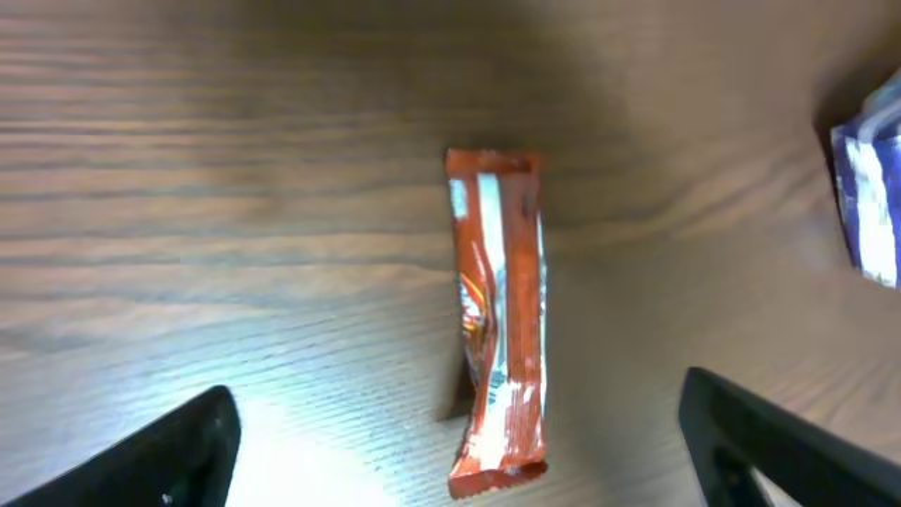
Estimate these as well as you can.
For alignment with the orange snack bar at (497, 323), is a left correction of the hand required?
no

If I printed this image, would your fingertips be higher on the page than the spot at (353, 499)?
yes

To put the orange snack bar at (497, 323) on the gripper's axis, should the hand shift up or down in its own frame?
down

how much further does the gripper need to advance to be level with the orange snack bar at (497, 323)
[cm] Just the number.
11.5

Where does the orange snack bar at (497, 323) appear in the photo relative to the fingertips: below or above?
above

